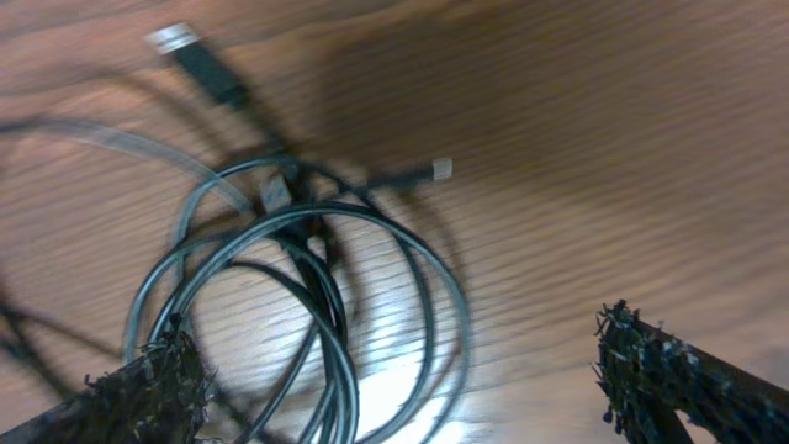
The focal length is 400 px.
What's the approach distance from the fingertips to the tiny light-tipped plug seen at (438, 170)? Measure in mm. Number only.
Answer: 95
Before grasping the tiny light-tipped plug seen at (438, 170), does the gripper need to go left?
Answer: No
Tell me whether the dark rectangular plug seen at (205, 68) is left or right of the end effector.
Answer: left
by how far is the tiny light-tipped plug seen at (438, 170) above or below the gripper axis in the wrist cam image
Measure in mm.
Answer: 19 up
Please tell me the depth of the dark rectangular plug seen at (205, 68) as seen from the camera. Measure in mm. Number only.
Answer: 172
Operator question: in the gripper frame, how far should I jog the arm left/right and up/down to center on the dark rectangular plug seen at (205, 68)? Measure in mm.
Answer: 81 left, 59 up
